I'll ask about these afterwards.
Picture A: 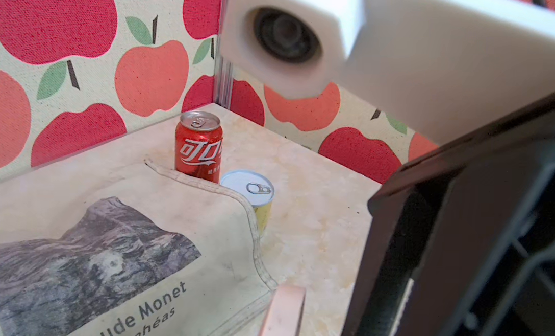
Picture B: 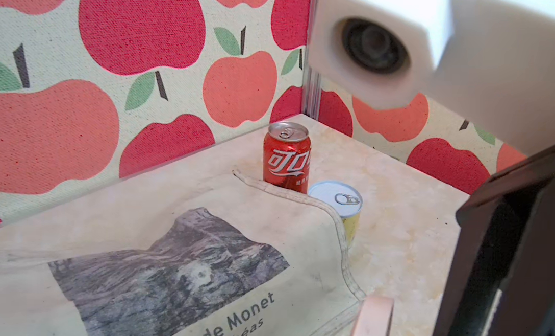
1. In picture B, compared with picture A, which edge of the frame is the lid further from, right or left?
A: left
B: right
A
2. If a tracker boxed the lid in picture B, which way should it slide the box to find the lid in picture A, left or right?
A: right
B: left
B
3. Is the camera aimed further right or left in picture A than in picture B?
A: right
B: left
A
